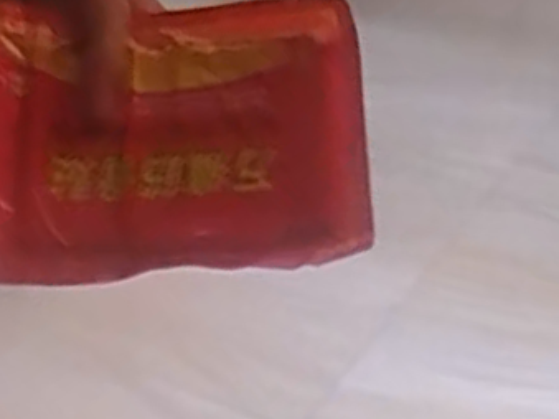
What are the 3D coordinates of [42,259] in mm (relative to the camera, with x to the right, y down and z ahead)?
(-78, 16, 321)

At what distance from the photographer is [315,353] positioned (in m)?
1.573

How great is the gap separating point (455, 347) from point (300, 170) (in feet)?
4.288

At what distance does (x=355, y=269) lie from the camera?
1.720 metres

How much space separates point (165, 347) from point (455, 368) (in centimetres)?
45.3

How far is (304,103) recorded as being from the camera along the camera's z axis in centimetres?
33.4

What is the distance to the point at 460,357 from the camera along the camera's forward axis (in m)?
1.569

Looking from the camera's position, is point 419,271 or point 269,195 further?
point 419,271

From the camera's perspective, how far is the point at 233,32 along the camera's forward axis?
13.56 inches

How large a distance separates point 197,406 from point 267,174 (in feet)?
3.852

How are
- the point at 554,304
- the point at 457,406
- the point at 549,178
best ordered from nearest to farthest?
1. the point at 457,406
2. the point at 554,304
3. the point at 549,178

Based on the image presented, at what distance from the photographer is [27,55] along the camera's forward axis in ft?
1.106

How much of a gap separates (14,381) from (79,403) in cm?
10.3

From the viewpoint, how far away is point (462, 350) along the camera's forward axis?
5.180ft

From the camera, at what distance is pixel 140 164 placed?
332 millimetres

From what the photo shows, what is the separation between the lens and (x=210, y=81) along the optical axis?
341mm

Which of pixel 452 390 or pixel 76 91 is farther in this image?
pixel 452 390

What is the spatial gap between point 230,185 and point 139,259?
0.039 metres

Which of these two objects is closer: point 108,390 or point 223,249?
point 223,249

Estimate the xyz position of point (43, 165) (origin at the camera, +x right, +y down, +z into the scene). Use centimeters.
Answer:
(-8.0, -1.5, 33.0)

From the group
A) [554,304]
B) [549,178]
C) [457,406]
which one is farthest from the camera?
[549,178]

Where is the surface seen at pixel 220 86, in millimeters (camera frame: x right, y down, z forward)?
(-20, -42, 340)

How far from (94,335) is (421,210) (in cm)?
67.3
